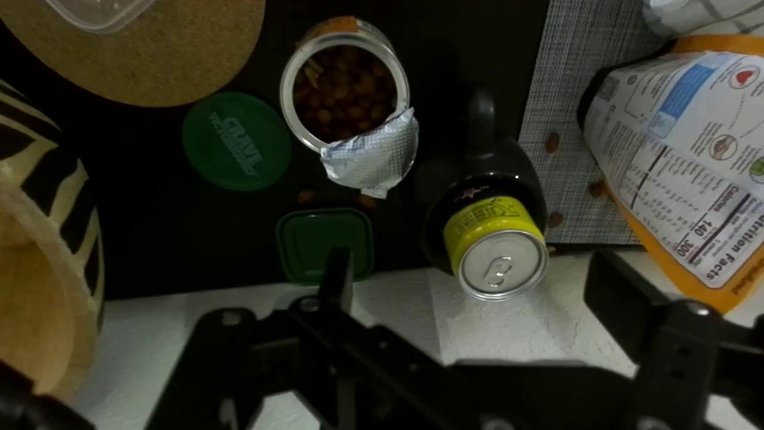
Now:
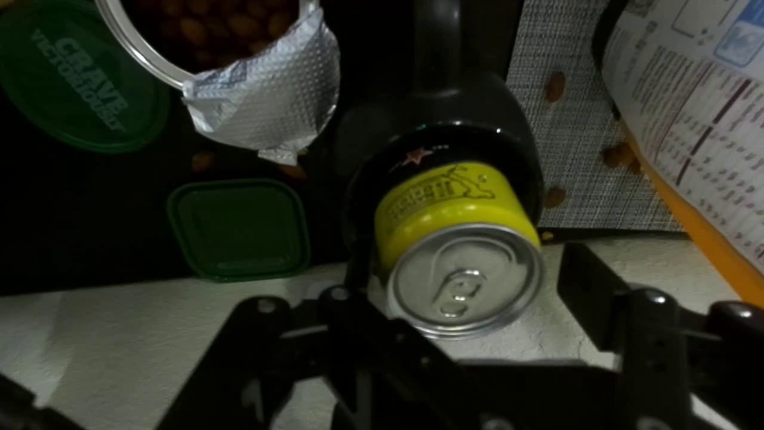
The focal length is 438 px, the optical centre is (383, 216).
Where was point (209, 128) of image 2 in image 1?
[336, 176]
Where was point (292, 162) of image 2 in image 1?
[383, 196]
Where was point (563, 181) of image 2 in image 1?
[561, 207]
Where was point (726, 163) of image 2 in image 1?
[656, 195]
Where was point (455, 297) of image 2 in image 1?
[497, 273]
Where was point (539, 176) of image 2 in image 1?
[543, 205]
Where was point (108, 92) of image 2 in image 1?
[250, 151]
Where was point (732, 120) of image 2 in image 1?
[658, 169]
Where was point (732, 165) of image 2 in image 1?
[659, 196]
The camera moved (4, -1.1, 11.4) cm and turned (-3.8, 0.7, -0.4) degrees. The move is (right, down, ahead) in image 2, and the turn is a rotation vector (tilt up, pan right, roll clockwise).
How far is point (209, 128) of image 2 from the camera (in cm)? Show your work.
Same point in image 1: (336, 176)
Lens distortion: small
Without the rotation = (336, 176) rotated by (3.8, -0.7, 0.4) degrees = (331, 146)
Parallax in x = 331 - 209 = 122 px
Pixels from centre = 331 - 383 = -52 px
Depth = (focal length · move right - pixels from centre · move ahead) / parallax = (438 · 4 - (-52) · 11.4) / 122 = (1752 - (-592.8)) / 122 = 2344.8 / 122 = 19.2 cm
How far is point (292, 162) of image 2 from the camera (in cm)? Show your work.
Same point in image 1: (383, 196)
Lens distortion: small
Without the rotation = (383, 196) rotated by (3.8, -0.7, 0.4) degrees = (378, 167)
Parallax in x = 378 - 292 = 86 px
Pixels from centre = 378 - 383 = -5 px
Depth = (focal length · move right - pixels from centre · move ahead) / parallax = (438 · 4 - (-5) · 11.4) / 86 = (1752 - (-57)) / 86 = 1809 / 86 = 21.0 cm
